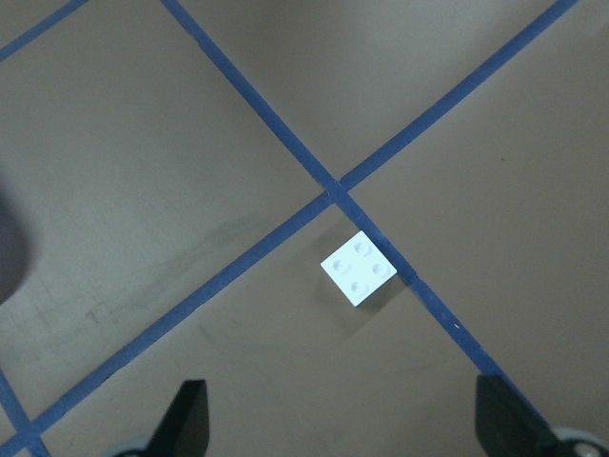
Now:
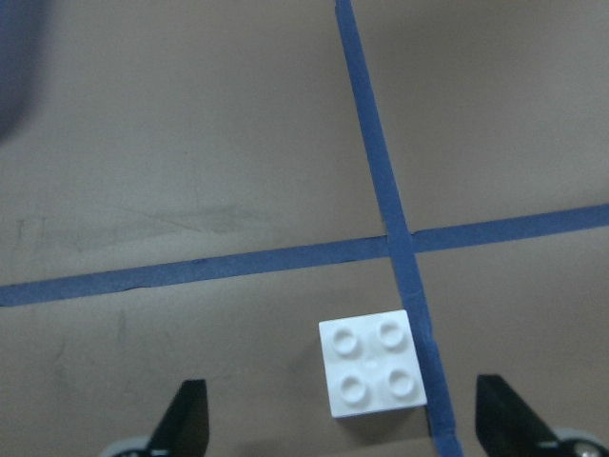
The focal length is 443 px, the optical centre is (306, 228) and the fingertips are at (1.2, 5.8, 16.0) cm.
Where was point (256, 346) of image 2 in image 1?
[290, 296]
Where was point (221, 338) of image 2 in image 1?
[267, 304]
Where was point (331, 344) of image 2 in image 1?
[333, 271]
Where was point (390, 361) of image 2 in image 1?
[368, 262]
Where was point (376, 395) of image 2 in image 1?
[370, 283]
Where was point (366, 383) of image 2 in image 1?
[363, 280]
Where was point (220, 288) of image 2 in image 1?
[248, 277]
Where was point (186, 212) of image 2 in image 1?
[195, 245]
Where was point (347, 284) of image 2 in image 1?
[320, 232]
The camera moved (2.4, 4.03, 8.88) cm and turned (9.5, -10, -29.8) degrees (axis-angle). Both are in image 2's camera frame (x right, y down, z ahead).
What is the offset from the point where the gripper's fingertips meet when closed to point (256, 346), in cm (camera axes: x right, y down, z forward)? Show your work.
Match in image 1: (290, 296)
Lens distortion: small
Corrected for the turn = (290, 296) rotated by (-9.5, 10, 29.8) degrees = (313, 373)
Shift in x = 313 - 256 = 57 px
Pixels from centre = 313 - 306 = 7 px
Depth = (focal length * move right - pixels from centre * move ahead) / shift = (443 * 2.4 - 7 * 8.88) / 57 = (1063.2 - 62.16) / 57 = 1001.04 / 57 = 17.6 cm
Right of the camera = (x - centre x) * depth / focal length = (256 - 306) * 17.6 / 443 = -2.0 cm
Down from the camera = (y - centre y) * depth / focal length = (346 - 228) * 17.6 / 443 = 4.7 cm
From the fingertips = (right, down, depth) - fingertips = (-2.0, 4.7, 17.6) - (1.2, 5.8, 16.0) = (-3.2, -1.1, 1.6) cm
Would closing now pinch that exact spot? no
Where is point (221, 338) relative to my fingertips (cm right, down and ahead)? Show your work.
Match in image 1: (267, 304)
Lens distortion: small
Corrected for the turn = (267, 304) rotated by (-9.5, 10, 29.8) degrees = (288, 367)
Shift in x = 288 - 221 = 67 px
Pixels from centre = 288 - 306 = -18 px
Depth = (focal length * move right - pixels from centre * move ahead) / shift = (443 * 2.4 - (-18) * 8.88) / 67 = (1063.2 - (-159.84)) / 67 = 1223.04 / 67 = 18.3 cm
Right of the camera = (x - centre x) * depth / focal length = (221 - 306) * 18.3 / 443 = -3.5 cm
Down from the camera = (y - centre y) * depth / focal length = (338 - 228) * 18.3 / 443 = 4.5 cm
From the fingertips = (right, down, depth) - fingertips = (-3.5, 4.5, 18.3) - (1.2, 5.8, 16.0) = (-4.7, -1.3, 2.3) cm
Would closing now pinch that exact spot? no
